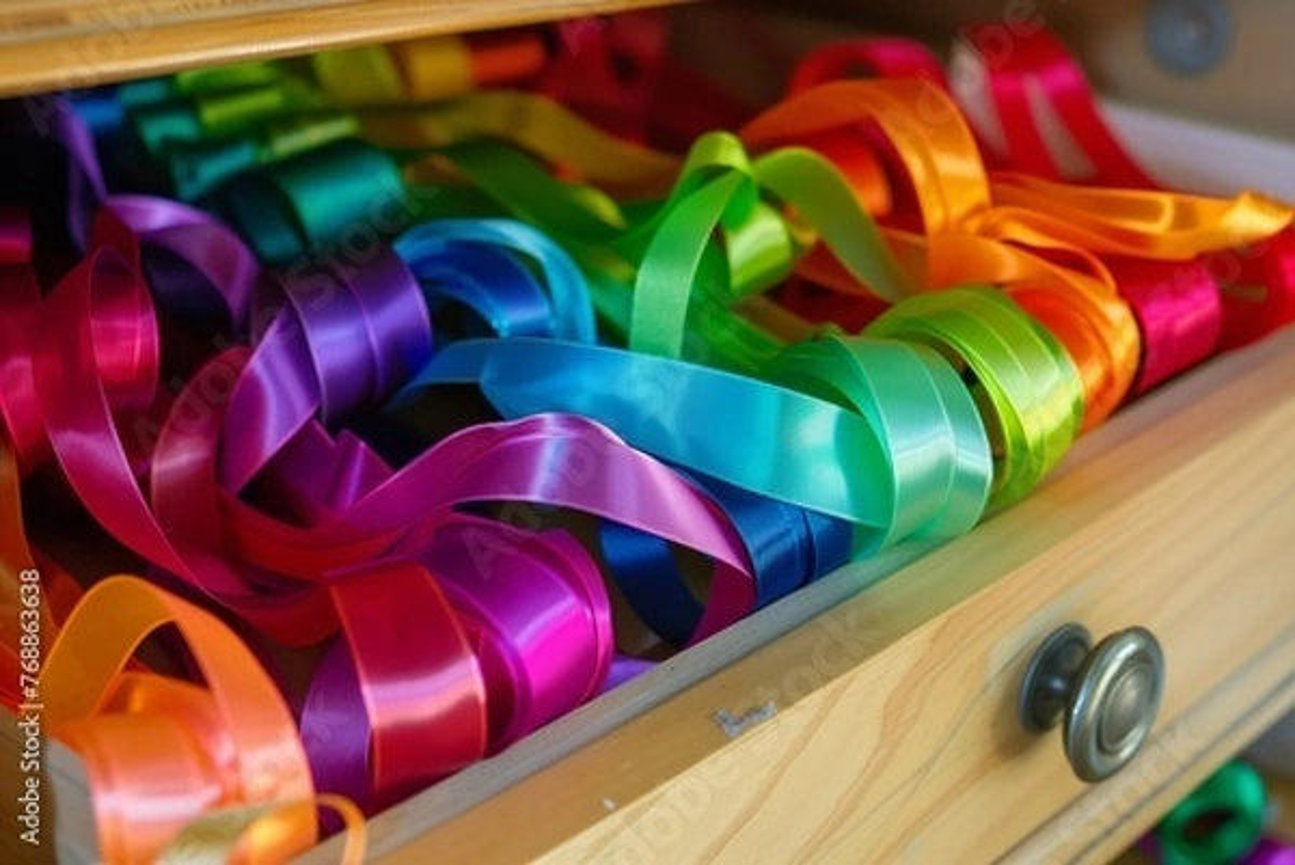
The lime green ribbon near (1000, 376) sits 22.5 inches from the camera.
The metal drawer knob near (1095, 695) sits 22.1 inches from the camera.
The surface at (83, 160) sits 26.4 inches from the camera.
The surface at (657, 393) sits 22.3 inches from the camera.
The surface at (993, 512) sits 22.5 inches from the camera.
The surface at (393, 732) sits 18.8 inches from the camera.
